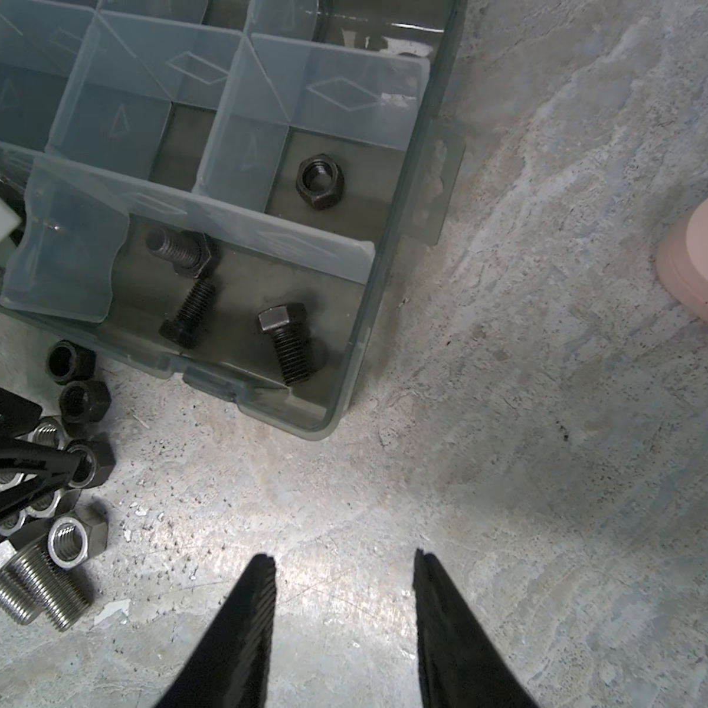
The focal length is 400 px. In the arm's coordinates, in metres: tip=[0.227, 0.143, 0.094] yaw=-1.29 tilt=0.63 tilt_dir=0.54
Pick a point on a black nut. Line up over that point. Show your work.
Black nut: pixel (319, 173)
Where the gripper would land: (372, 495)
Offset right in the image ≈ -0.024 m
Offset up in the image ≈ 0.145 m
Image right, in the arm's axes = (cos(yaw), sin(yaw)) = (cos(-1.29), sin(-1.29)) = (0.277, -0.961)
Image up, in the arm's axes = (-sin(yaw), cos(yaw)) = (0.961, 0.277)
Move = offset right × image right + offset up × image up = -0.024 × (0.277, -0.961) + 0.145 × (0.961, 0.277) = (0.133, 0.063) m
Goal = tip + move = (0.227, 0.143) + (0.133, 0.063) = (0.360, 0.206) m
Distance to move = √(0.133² + 0.063²) = 0.147 m
Lined up before moving (within 0.02 m)? 0.147 ≥ 0.02, so no
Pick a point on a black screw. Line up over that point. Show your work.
Black screw: pixel (177, 330)
Where the gripper would land: (372, 495)
Offset right in the image ≈ -0.089 m
Offset up in the image ≈ 0.071 m
Image right, in the arm's axes = (cos(yaw), sin(yaw)) = (cos(-1.29), sin(-1.29)) = (0.277, -0.961)
Image up, in the arm's axes = (-sin(yaw), cos(yaw)) = (0.961, 0.277)
Move = offset right × image right + offset up × image up = -0.089 × (0.277, -0.961) + 0.071 × (0.961, 0.277) = (0.044, 0.105) m
Goal = tip + move = (0.227, 0.143) + (0.044, 0.105) = (0.271, 0.248) m
Distance to move = √(0.044² + 0.105²) = 0.114 m
Lined up before moving (within 0.02 m)? 0.114 ≥ 0.02, so no
